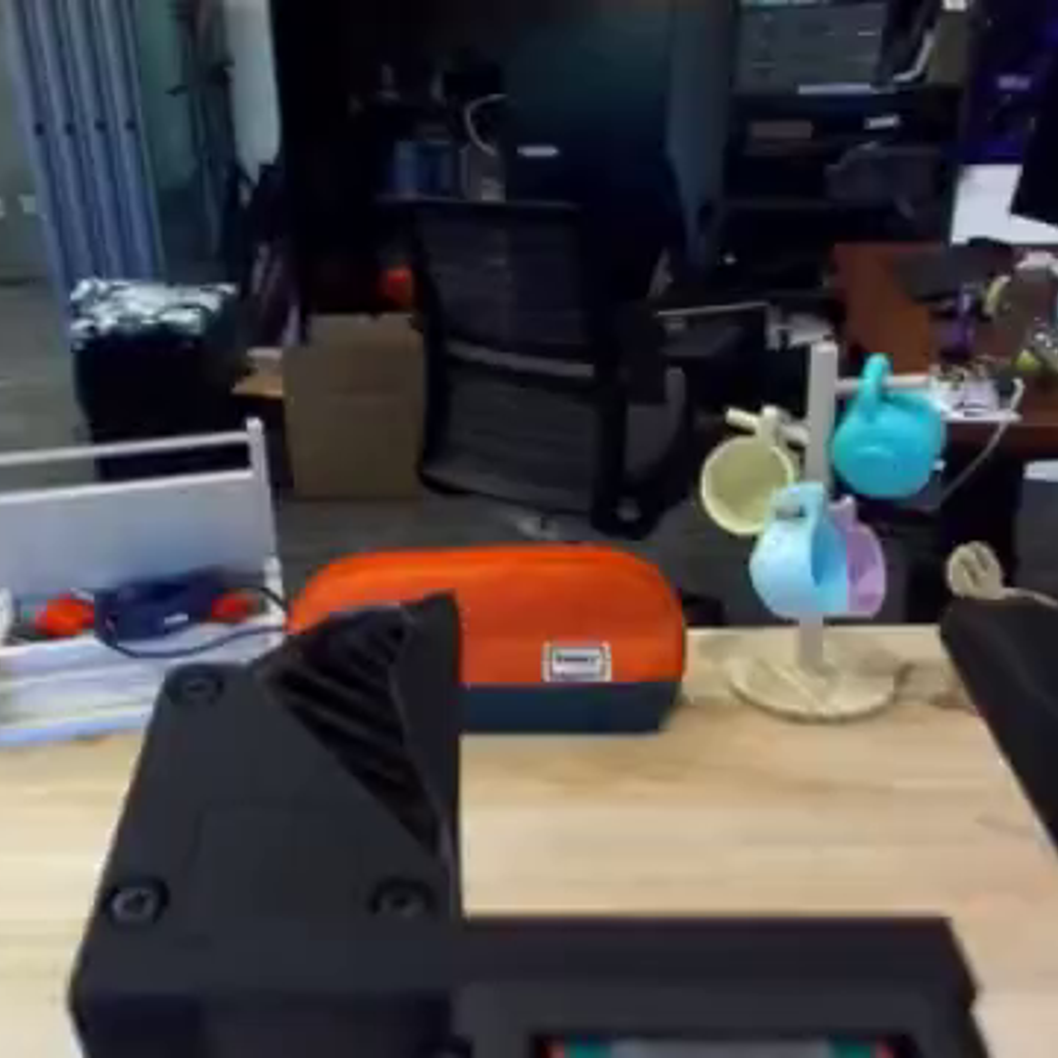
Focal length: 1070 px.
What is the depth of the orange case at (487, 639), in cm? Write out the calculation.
Physical size: about 10.8 cm
Edge pixels: (487, 545), (487, 730)
Size in pixels = 730 - 545 = 185 px
Distance from the camera = focal length * physical size / size in pixels = 1070 * 10.8 / 185 = 62.5 cm
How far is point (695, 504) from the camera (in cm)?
306.4
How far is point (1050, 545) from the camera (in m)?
2.687
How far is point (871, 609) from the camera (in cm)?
65.7
